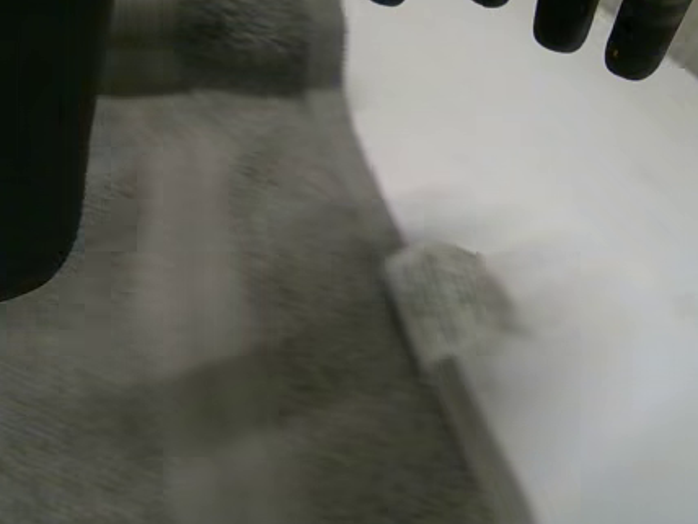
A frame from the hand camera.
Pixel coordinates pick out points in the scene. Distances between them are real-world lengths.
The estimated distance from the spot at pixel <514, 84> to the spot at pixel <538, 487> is 29.9 centimetres.
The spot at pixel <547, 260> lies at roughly 39.4 centimetres from the camera.
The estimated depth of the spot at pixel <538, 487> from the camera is 31.6 centimetres.
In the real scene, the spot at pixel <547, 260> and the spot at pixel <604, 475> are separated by 12.9 centimetres, point to point.
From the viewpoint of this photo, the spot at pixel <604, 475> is 32.4 centimetres away.
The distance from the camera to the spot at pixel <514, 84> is 48.3 centimetres.
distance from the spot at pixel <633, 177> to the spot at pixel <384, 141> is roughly 18.0 centimetres
